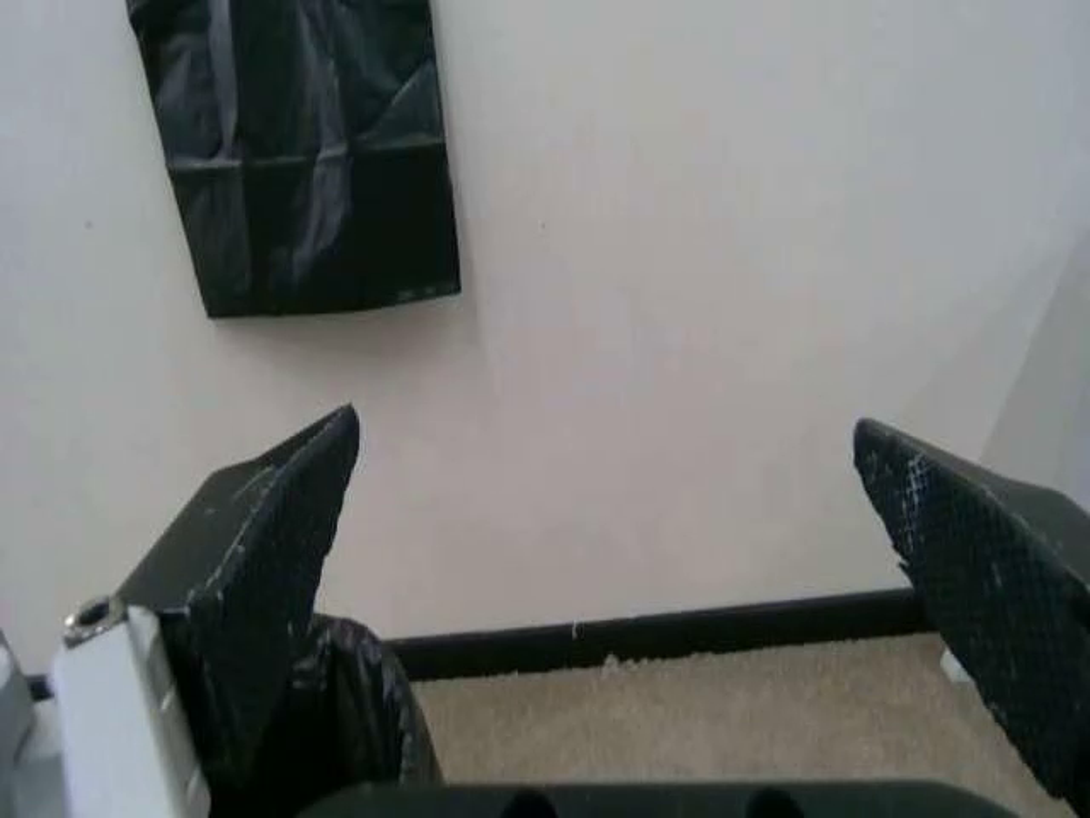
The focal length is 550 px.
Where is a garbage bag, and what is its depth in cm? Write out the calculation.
Pixel: (300, 115)
Edge pixels: (168, 163), (443, 131)
Apparent size = √((443 − 168)² + (163 − 131)²) = 277 px
Physical size ≈ 29.4 cm
Depth = focal length × physical size / apparent size = 550 × 29.4 / 277 = 58.4 cm
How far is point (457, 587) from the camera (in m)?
0.734
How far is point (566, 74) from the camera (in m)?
0.546
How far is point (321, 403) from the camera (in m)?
0.661
